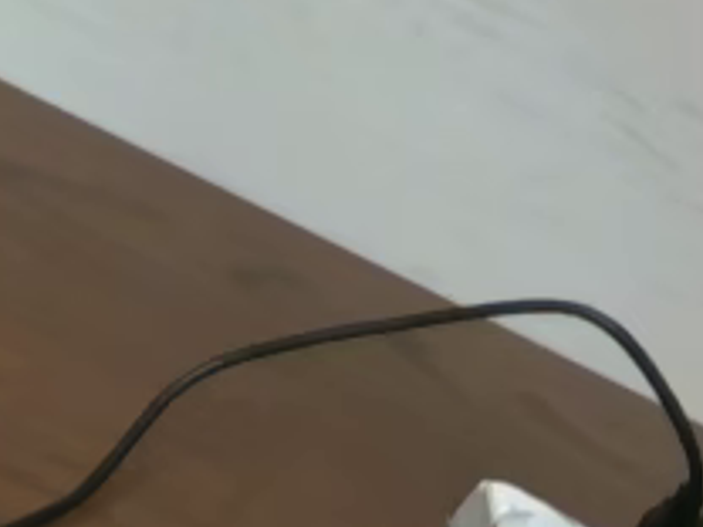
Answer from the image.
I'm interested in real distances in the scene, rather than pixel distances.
point column 380, row 21 to point column 451, row 434 dist: 8.6 inches
point column 643, row 454 to point column 512, row 187 dist: 6.0 inches
point column 616, row 518 to point column 457, row 353 dist: 4.5 inches
front-most of point column 512, row 187, point column 201, row 434: point column 201, row 434
point column 451, row 434 distance to camera: 20.4 inches
point column 457, row 353 distance from lens: 23.5 inches
